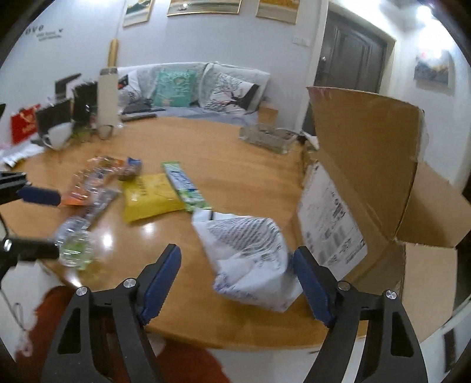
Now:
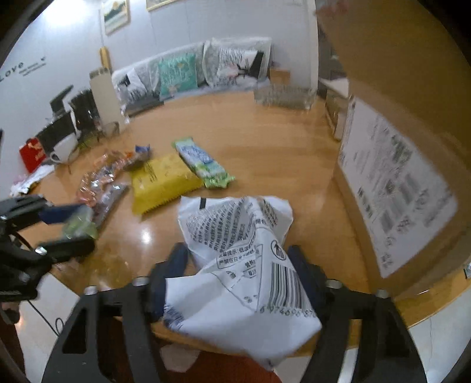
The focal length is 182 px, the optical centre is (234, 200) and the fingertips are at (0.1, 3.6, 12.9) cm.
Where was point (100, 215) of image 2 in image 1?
[91, 214]
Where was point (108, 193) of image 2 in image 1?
[100, 195]
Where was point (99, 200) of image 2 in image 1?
[91, 200]
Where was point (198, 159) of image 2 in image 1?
[183, 185]
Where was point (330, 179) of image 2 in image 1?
[289, 220]
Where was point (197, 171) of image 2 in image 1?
[181, 195]
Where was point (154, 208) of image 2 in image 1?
[141, 219]
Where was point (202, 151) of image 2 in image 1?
[188, 179]
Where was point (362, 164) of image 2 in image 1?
[312, 214]
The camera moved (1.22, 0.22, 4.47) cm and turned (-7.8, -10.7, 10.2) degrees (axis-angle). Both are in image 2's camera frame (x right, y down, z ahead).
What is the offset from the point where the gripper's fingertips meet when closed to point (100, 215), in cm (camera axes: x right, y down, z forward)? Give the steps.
Same point in image 1: (91, 214)
Lens distortion: too large to triangulate
Depth ~ 16.6 cm
Right of the camera ~ -15.4 cm
Down from the camera ~ 1.7 cm
From the fingertips = (right, down, depth) - fingertips = (-15.4, 1.7, 16.6) - (0.1, 3.6, 12.9) = (-15.5, -1.9, 3.7) cm
Would closing now pinch that exact spot? no
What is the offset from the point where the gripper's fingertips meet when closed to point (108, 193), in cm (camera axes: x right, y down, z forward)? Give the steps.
Same point in image 1: (100, 195)
Lens distortion: too large to triangulate
Depth ~ 19.5 cm
Right of the camera ~ -16.4 cm
Down from the camera ~ -1.0 cm
From the fingertips = (right, down, depth) - fingertips = (-16.4, -1.0, 19.5) - (0.1, 3.6, 12.9) = (-16.5, -4.6, 6.6) cm
Would closing now pinch that exact spot? no
